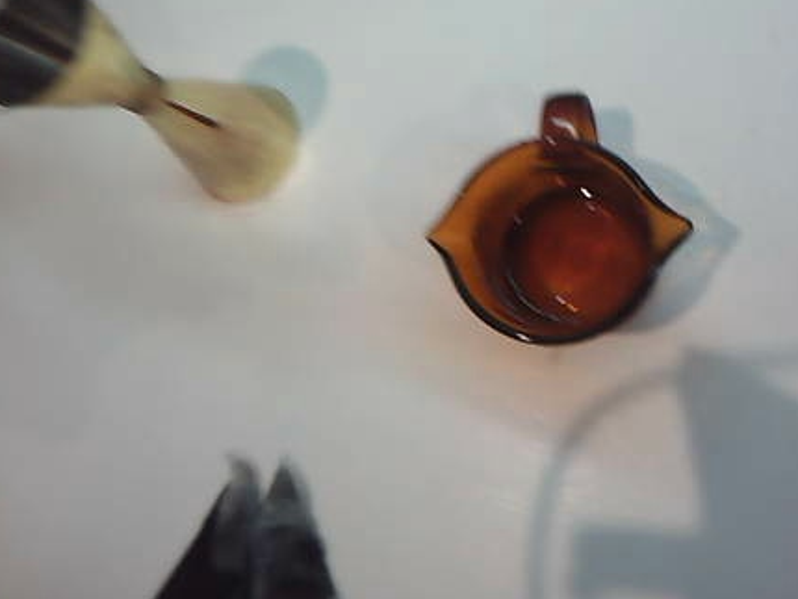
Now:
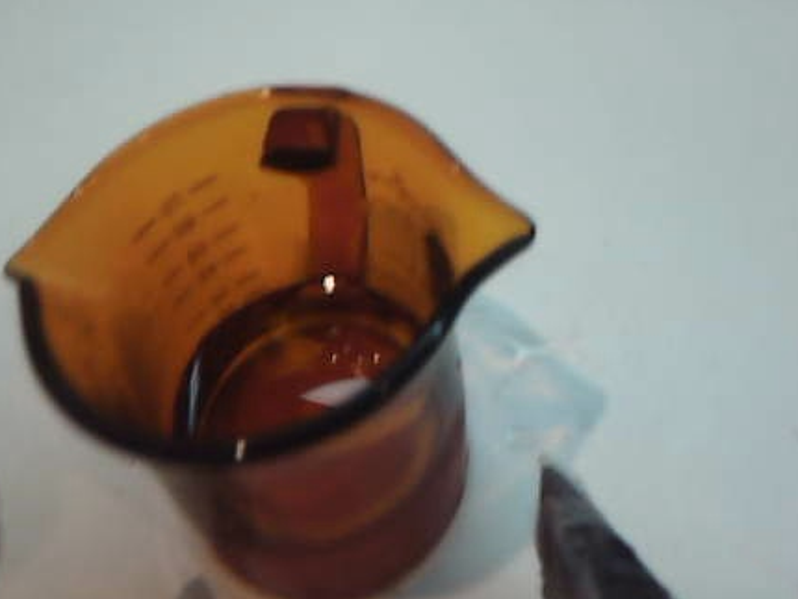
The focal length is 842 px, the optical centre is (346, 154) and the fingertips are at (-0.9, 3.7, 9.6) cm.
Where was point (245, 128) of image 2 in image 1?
[530, 150]
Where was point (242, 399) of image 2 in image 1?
[531, 241]
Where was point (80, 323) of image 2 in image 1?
[469, 260]
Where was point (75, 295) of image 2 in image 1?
[461, 243]
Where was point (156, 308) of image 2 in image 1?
[490, 225]
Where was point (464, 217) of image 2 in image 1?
[656, 214]
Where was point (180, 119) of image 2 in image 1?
[499, 155]
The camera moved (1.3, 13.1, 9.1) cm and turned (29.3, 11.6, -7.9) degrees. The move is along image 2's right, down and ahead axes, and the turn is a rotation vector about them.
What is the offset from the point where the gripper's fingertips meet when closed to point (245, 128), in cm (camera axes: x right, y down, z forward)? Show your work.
Same point in image 1: (530, 150)
Lens distortion: small
With the camera's turn undone = (530, 150) rotated by (-29.3, -11.6, 7.9) degrees = (333, 633)
Disparity in y = 633 - 128 = 505 px
Pixels from centre = 633 - 154 = 479 px
Depth = (focal length × move down - pixels from centre × move ahead) / disparity = (842 × 13.1 - 479 × 9.1) / 505 = (11030.2 - 4358.9) / 505 = 6671.3 / 505 = 13.2 cm
Right of the camera = (x - centre x) × depth / focal length = (245 - 346) × 13.2 / 842 = -1.6 cm
Down from the camera = (y - centre y) × depth / focal length = (128 - 154) × 13.2 / 842 = -0.4 cm
From the fingertips = (right, down, depth) - fingertips = (-1.6, -0.4, 13.2) - (-0.9, 3.7, 9.6) = (-0.7, -4.1, 3.6) cm
If I closed now, would that point be between the fingertips? no
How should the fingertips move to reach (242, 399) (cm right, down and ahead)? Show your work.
Same point in image 1: (531, 241)
Lens distortion: small
With the camera's turn undone = (531, 241) rotated by (-29.3, -11.6, 7.9) degrees = (325, 758)
Disparity in y = 758 - 399 = 359 px
Pixels from centre = 758 - 154 = 604 px
Depth = (focal length × move down - pixels from centre × move ahead) / disparity = (842 × 13.1 - 604 × 9.1) / 359 = (11030.2 - 5496.4) / 359 = 5533.8 / 359 = 15.4 cm
Right of the camera = (x - centre x) × depth / focal length = (242 - 346) × 15.4 / 842 = -1.9 cm
Down from the camera = (y - centre y) × depth / focal length = (399 - 154) × 15.4 / 842 = 4.5 cm
From the fingertips = (right, down, depth) - fingertips = (-1.9, 4.5, 15.4) - (-0.9, 3.7, 9.6) = (-1.0, 0.8, 5.8) cm
If I closed now, would that point be between the fingertips? no
